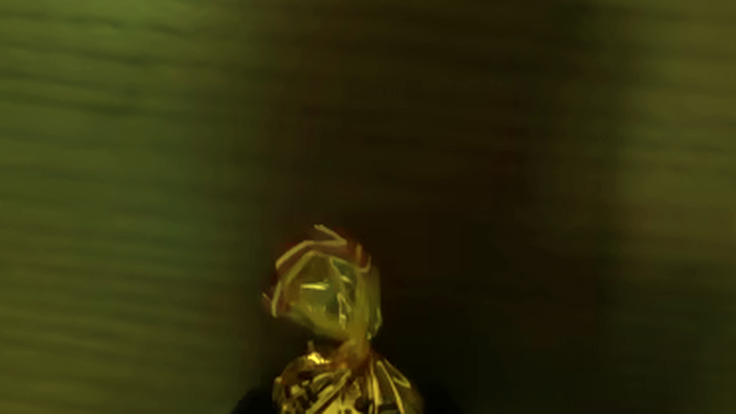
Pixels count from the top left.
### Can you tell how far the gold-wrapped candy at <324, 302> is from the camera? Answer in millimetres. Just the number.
84

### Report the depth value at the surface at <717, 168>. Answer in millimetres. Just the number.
84

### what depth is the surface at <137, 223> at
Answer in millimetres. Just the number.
91

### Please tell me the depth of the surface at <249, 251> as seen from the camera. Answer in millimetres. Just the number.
92

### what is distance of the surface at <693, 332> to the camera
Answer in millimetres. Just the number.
94

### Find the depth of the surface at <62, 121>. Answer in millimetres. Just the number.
86

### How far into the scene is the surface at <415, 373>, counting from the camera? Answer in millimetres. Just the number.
98

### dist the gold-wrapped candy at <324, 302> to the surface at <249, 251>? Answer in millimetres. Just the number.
15

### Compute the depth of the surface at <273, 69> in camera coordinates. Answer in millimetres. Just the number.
82

